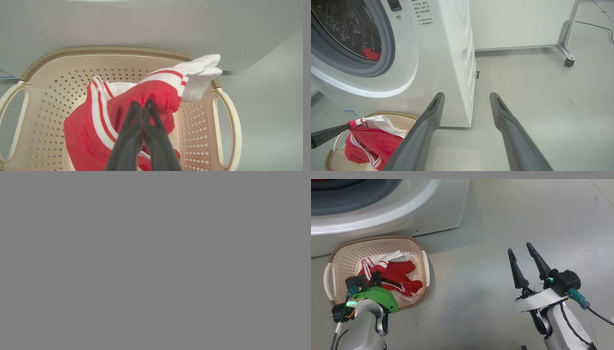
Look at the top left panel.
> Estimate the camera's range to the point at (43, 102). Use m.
Approximately 0.205 meters
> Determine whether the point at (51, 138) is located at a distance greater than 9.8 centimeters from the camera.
Yes
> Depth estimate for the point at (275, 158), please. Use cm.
Approximately 30.8 centimeters
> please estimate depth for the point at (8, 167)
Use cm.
Approximately 16.8 centimeters
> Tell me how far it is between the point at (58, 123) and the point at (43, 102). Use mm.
Approximately 36 millimeters
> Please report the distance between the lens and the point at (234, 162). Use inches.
Approximately 6.2 inches
